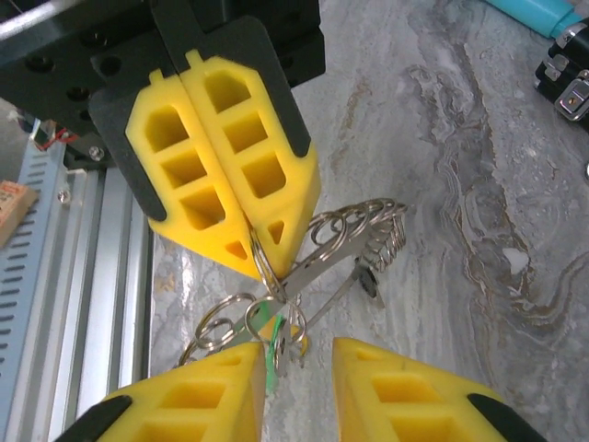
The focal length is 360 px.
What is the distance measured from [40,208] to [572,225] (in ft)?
1.54

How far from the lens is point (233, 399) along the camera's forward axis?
0.06 metres

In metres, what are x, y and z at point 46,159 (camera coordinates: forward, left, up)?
(0.359, 0.252, 0.062)

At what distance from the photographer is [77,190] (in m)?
0.34

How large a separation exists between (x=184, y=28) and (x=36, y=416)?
0.970 feet

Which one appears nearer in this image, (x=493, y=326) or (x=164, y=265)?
(x=493, y=326)

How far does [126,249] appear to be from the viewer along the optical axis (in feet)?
1.02

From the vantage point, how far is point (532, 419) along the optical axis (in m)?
0.23

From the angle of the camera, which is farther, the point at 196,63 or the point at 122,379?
the point at 122,379

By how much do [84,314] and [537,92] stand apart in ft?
1.52

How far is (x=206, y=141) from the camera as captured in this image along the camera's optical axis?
9.6 cm

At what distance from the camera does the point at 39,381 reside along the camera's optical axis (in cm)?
26.6

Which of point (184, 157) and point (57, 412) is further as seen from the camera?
point (57, 412)

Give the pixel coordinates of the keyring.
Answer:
(354,241)

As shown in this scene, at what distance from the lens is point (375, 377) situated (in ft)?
0.23

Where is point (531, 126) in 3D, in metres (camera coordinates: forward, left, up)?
(0.336, -0.222, 0.089)

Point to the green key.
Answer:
[271, 354]

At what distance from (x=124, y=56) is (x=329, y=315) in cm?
22.2

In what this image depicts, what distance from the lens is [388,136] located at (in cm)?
34.2
